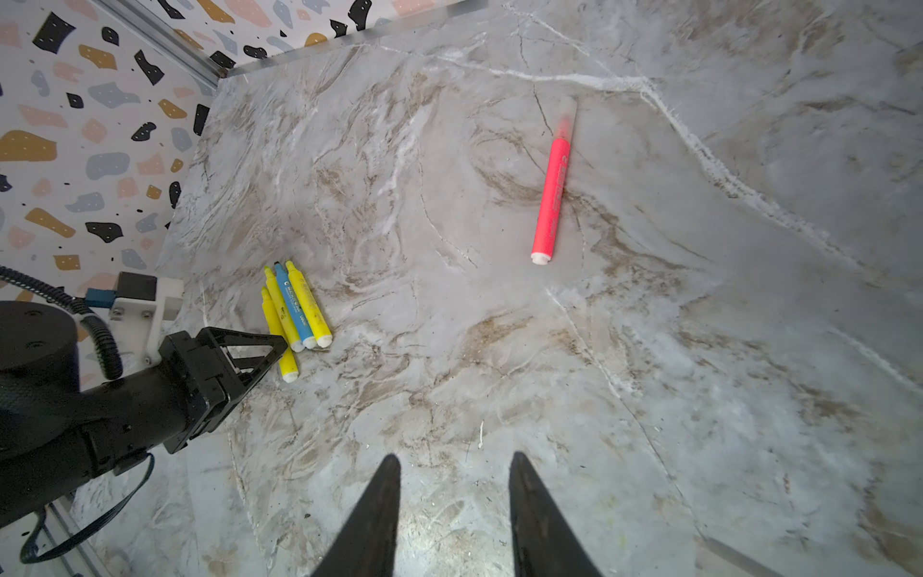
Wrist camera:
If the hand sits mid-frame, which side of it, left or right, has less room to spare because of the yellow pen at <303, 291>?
left
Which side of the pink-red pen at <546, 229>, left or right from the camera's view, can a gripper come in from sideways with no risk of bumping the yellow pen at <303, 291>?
right
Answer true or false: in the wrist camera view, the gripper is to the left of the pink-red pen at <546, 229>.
true
